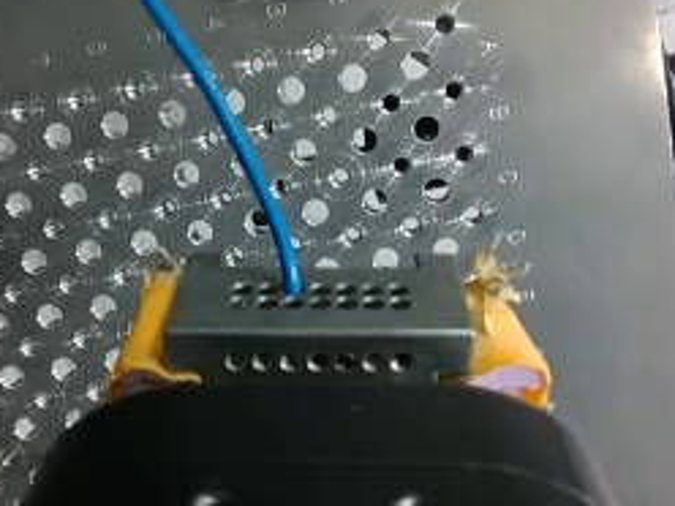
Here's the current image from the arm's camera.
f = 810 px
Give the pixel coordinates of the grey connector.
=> (311, 319)
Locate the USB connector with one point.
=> USB connector not found
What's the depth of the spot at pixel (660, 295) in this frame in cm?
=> approximately 26.7 cm
